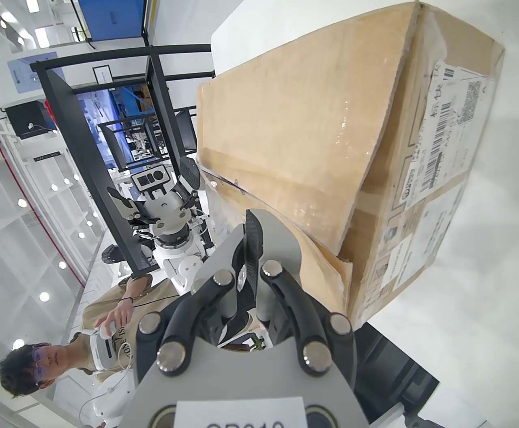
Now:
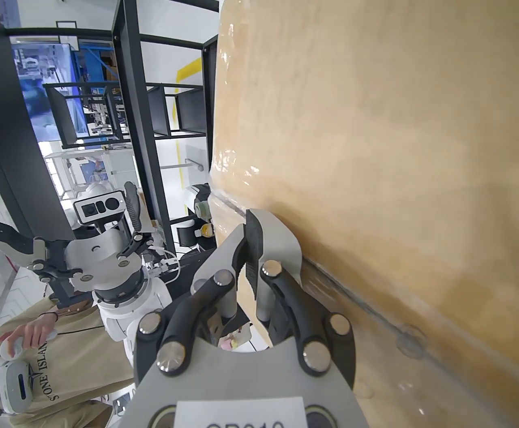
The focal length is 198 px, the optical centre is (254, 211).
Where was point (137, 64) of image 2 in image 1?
[166, 102]
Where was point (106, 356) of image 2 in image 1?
hidden
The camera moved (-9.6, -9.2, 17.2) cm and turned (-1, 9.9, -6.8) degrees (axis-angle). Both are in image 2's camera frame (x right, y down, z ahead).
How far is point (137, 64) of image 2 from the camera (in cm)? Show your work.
In image 1: (166, 102)
Lens distortion: too large to triangulate
Estimated depth ≈ 41.2 cm
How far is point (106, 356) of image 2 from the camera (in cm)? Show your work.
In image 1: hidden, so can't triangulate
Estimated depth ≈ 58.8 cm
